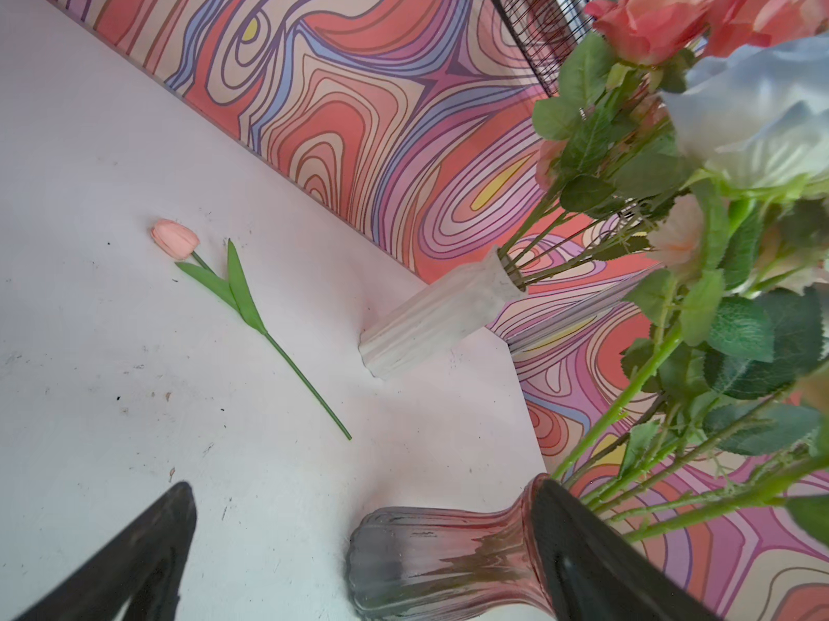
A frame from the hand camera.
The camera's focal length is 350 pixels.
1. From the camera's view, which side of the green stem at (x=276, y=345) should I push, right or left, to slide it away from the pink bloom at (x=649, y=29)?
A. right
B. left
A.
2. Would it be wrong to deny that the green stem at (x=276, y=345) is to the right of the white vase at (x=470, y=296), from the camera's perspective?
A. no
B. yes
A.
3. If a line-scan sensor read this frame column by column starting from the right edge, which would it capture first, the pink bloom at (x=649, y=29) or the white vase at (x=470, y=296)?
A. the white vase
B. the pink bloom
B.
